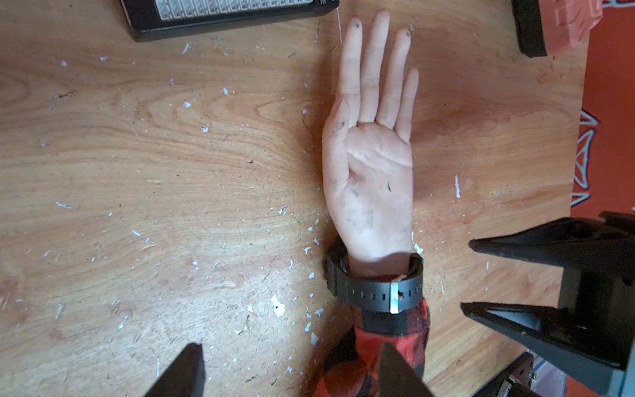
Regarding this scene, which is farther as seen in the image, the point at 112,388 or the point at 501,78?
the point at 501,78

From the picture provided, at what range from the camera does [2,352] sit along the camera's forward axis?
0.14 metres

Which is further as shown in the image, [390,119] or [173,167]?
[390,119]

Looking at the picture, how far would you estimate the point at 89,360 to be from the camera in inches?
6.48

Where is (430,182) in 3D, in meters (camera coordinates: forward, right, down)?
(0.340, 0.123, -0.017)

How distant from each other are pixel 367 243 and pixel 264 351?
0.12m

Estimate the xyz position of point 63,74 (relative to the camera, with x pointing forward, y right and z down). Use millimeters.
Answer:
(140, -133, -61)

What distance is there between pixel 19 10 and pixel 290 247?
0.679ft

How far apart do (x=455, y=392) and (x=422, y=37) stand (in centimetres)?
43.0

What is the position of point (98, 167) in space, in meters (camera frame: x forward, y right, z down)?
(0.154, -0.125, -0.017)

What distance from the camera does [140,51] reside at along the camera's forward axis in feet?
0.52

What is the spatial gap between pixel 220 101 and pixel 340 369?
22.9 centimetres

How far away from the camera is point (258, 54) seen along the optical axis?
0.661 feet

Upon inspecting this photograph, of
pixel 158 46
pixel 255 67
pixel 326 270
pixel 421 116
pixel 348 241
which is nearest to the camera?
pixel 158 46

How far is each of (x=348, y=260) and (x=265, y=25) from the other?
0.598ft

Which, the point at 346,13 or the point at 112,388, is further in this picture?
the point at 346,13

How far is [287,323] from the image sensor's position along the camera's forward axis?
9.78 inches

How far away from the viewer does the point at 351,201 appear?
22.9 centimetres

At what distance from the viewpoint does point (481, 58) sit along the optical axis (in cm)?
36.8

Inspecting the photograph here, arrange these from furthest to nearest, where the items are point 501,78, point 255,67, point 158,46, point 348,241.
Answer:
1. point 501,78
2. point 348,241
3. point 255,67
4. point 158,46

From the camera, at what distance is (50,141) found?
140mm

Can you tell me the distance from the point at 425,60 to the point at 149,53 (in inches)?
10.16

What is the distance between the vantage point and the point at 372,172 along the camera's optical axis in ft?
0.78
